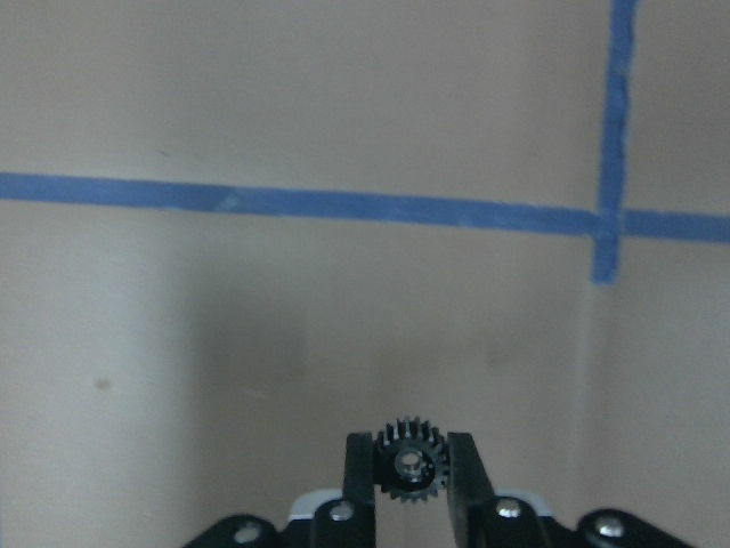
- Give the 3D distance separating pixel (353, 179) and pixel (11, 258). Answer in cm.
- 13.5 cm.
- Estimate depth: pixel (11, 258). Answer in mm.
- 203 mm.
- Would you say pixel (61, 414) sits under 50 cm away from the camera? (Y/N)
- Y.
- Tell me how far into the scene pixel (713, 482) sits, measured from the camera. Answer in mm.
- 207 mm.
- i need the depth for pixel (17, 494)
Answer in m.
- 0.215 m.
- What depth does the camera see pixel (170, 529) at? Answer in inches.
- 8.5 in.
